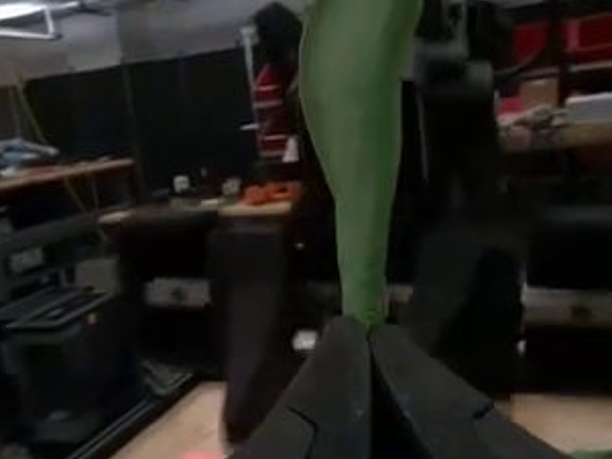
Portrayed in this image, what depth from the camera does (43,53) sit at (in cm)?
518.0

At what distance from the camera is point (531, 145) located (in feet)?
8.37

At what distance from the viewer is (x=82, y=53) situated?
523.3cm

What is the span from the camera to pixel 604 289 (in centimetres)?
20.7

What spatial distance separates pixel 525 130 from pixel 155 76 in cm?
279.7

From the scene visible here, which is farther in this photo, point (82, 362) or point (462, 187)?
point (82, 362)

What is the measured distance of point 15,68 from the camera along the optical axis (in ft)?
16.84

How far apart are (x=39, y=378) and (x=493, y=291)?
2.57 metres

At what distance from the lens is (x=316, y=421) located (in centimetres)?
7.0

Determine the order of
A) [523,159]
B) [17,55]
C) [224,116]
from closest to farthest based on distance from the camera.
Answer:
[523,159] < [224,116] < [17,55]

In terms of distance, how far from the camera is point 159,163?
4438 millimetres

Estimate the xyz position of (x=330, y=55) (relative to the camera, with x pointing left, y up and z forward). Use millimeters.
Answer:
(-4, 28, 108)

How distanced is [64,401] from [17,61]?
3535mm

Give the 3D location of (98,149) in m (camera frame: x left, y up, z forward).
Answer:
(1.435, 0.554, 4.602)

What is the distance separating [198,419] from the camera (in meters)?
0.75

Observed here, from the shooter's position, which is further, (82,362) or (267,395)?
(82,362)

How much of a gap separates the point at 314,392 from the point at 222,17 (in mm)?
5377
